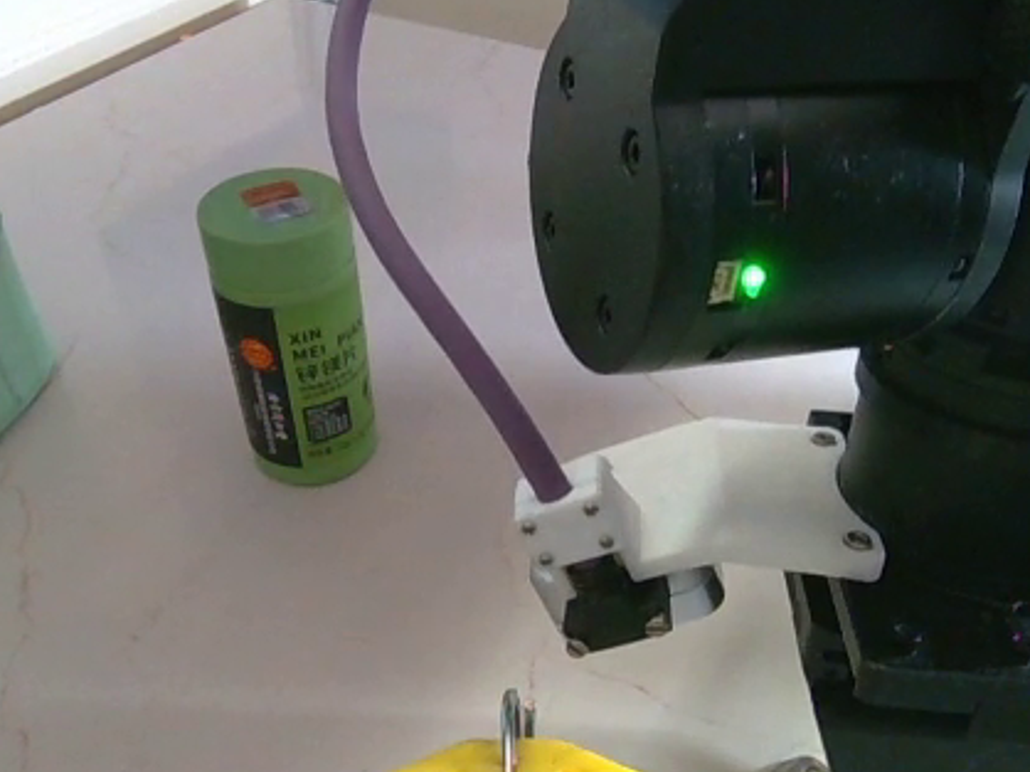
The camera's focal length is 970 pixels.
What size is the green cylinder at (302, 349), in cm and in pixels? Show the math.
Real size ≈ 11.5 cm
Opposite edges: (263, 172), (331, 482)
Size in the image = √((331 − 263)² + (482 − 172)²) = 317 px
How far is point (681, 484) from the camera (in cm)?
21.0
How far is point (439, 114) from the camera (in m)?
0.608
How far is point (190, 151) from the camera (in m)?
0.573
